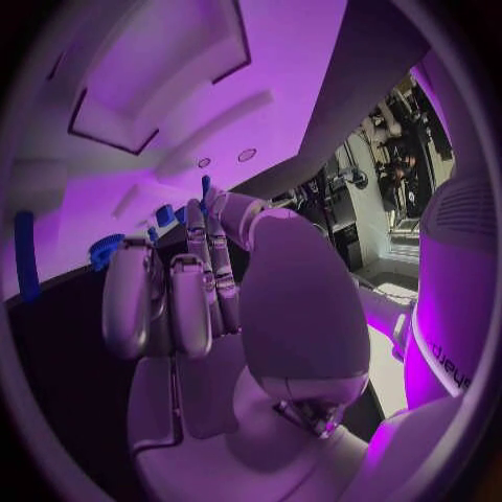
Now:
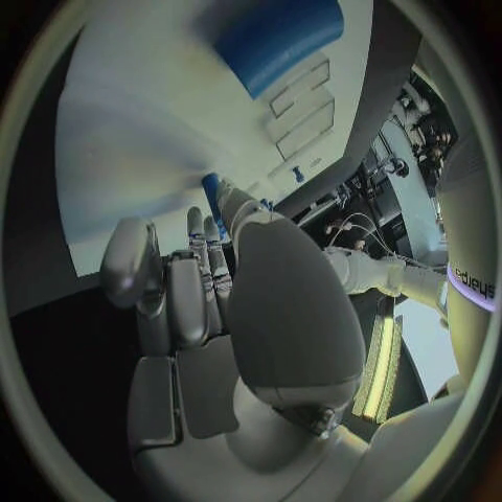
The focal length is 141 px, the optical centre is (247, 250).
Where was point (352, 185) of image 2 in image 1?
[309, 189]
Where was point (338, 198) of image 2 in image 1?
[294, 198]
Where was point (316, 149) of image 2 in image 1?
[244, 132]
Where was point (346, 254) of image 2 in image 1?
hidden
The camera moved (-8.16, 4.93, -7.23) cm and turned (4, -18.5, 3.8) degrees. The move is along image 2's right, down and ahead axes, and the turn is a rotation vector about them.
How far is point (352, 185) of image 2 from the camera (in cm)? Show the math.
Same point in image 1: (309, 189)
Lens distortion: too large to triangulate
Depth by eye: about 58.0 cm
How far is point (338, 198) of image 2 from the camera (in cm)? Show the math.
Same point in image 1: (294, 198)
Lens distortion: too large to triangulate
Depth by eye: about 126.8 cm
